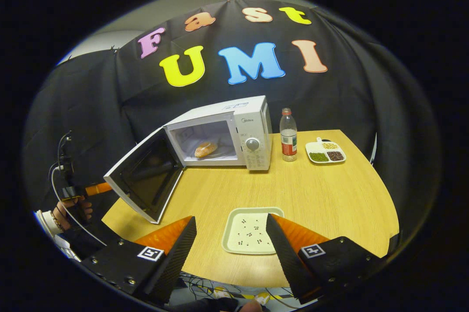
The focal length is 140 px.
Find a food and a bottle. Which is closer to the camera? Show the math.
Food: pixel (206, 149), depth ≈ 60.9 cm
Bottle: pixel (287, 125), depth ≈ 43.7 cm
Compare the depths: 43.7 < 60.9
Closer to the camera: bottle
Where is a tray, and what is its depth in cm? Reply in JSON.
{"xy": [314, 146], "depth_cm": 51.6}
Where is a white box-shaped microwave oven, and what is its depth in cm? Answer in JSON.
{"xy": [229, 123], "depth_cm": 45.0}
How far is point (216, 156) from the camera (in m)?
0.60
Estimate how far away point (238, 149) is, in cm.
50.5
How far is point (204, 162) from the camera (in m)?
0.60
